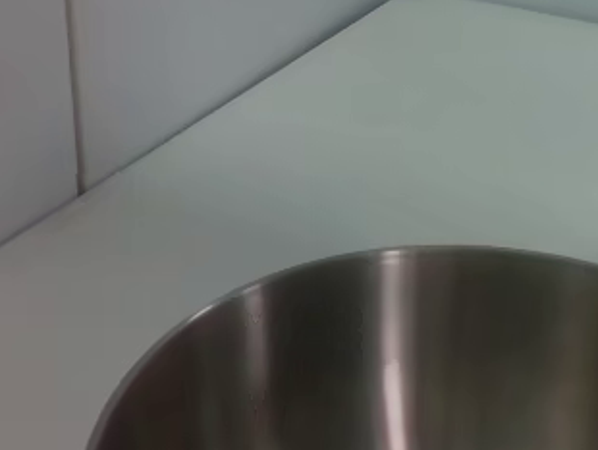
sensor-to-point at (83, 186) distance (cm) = 62.9
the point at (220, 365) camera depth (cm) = 37.6
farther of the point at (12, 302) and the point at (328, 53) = point at (328, 53)
